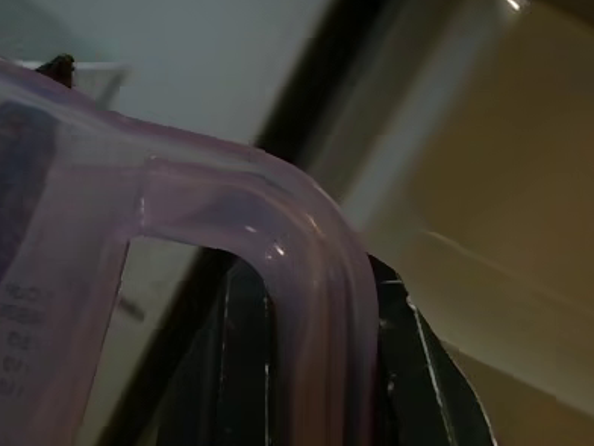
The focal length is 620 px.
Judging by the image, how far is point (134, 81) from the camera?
442 millimetres

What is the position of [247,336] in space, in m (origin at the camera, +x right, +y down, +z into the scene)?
(-0.006, 0.013, 0.074)

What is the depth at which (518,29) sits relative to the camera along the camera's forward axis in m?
0.39

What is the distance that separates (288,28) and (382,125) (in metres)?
0.09

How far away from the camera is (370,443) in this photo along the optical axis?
77 millimetres

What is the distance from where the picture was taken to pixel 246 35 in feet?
1.36

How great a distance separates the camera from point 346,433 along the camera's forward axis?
7.9cm

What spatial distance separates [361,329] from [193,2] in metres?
0.39

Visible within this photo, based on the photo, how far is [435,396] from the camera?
7.1 cm

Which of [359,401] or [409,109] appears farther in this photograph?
[409,109]

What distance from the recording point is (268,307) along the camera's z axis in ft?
0.25

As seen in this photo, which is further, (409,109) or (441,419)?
(409,109)

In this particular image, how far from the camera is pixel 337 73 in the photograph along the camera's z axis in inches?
15.87

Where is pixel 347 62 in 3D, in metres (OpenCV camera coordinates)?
(0.033, -0.104, 0.400)

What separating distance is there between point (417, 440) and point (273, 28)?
375 millimetres

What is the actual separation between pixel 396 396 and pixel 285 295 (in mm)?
20

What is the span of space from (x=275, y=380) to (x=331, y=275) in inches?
0.64

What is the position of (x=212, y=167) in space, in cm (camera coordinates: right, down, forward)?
(-1.3, -0.8, 9.4)

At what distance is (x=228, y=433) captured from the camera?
0.214 ft

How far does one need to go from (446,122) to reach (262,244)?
348 millimetres
